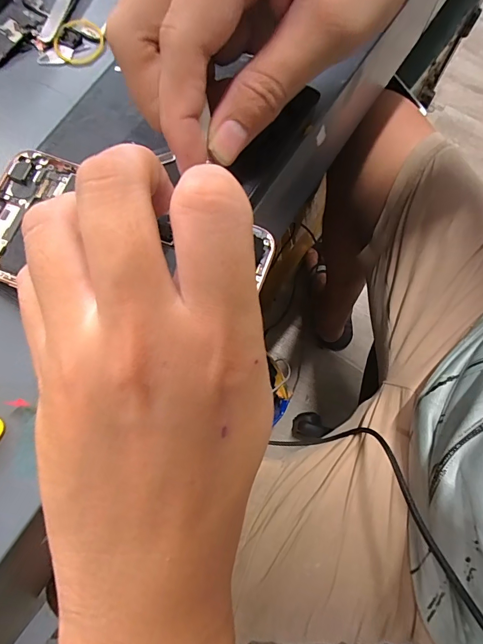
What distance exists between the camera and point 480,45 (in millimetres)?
1121

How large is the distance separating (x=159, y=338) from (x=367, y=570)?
351 mm

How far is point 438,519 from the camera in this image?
309 millimetres

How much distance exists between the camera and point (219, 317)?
4.13 inches

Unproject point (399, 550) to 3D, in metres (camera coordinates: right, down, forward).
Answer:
(0.147, 0.213, 0.344)

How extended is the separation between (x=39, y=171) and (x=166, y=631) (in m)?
0.201

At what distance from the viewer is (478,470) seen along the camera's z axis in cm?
28.3

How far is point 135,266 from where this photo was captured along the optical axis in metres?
0.103

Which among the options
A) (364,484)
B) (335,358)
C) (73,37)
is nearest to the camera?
(73,37)

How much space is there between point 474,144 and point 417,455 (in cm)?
108.1

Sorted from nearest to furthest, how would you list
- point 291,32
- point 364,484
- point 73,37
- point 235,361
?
point 235,361 < point 291,32 < point 73,37 < point 364,484

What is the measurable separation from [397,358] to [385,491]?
0.493 feet

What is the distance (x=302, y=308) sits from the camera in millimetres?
928

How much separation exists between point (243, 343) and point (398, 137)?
45.8 centimetres

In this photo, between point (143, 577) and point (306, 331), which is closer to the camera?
point (143, 577)

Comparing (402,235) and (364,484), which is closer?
(364,484)

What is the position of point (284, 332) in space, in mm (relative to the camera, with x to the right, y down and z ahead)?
(109, 27, 932)

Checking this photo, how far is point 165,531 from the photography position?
0.114 meters

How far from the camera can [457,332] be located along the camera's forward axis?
1.349 ft

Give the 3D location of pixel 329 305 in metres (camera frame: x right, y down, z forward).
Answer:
(0.194, -0.036, 0.813)

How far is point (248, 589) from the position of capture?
1.067ft

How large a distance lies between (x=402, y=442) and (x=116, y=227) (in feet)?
1.247

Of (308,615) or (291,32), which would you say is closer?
(291,32)
